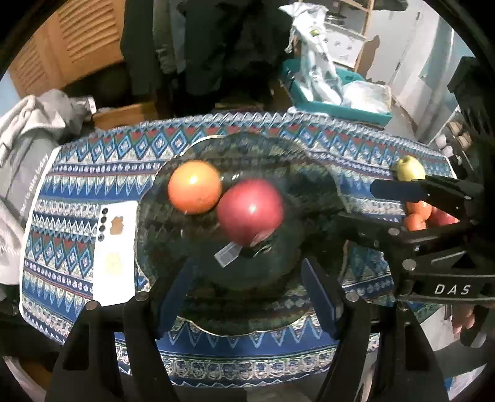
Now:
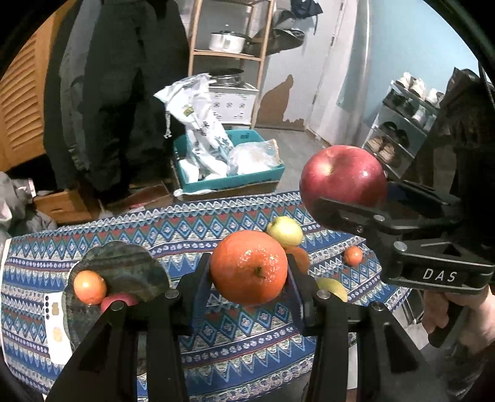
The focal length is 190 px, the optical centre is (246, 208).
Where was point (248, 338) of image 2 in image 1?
[385, 275]
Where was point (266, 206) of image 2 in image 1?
[391, 143]
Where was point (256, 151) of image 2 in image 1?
[369, 93]
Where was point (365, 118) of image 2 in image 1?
[447, 100]
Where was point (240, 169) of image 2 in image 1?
[354, 105]
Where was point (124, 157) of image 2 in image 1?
[225, 67]
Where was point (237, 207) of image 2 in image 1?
[368, 135]
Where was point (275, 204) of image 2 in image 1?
[397, 145]
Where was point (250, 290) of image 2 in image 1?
moved
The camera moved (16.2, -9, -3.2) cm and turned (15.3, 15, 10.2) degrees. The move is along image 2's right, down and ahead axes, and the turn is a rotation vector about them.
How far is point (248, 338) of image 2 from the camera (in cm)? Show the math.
Same point in image 1: (385, 275)
Lens distortion: too large to triangulate
Depth by eye ≈ 26.3 cm
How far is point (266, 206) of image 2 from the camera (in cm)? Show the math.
Same point in image 1: (391, 143)
Lens distortion: too large to triangulate
Depth by eye ≈ 46.2 cm
